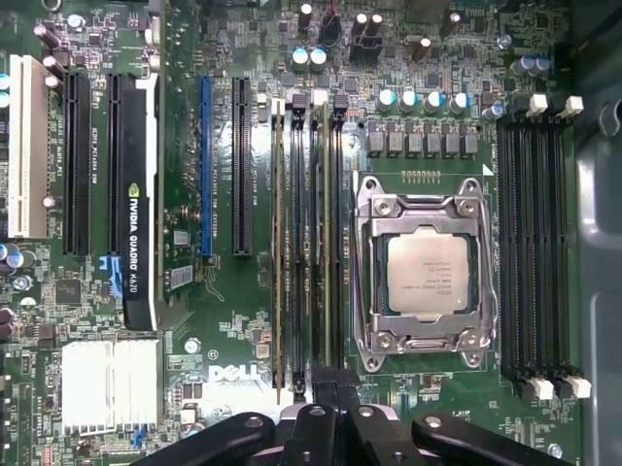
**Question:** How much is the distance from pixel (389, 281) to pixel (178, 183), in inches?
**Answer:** 4.5 in.

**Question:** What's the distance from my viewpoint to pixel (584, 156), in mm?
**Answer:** 216 mm.

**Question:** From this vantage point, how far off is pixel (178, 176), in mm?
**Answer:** 146 mm.

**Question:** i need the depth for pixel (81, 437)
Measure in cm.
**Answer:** 19.0 cm.

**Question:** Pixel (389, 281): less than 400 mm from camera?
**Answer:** Yes.

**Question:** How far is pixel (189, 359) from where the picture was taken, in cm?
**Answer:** 19.6 cm.

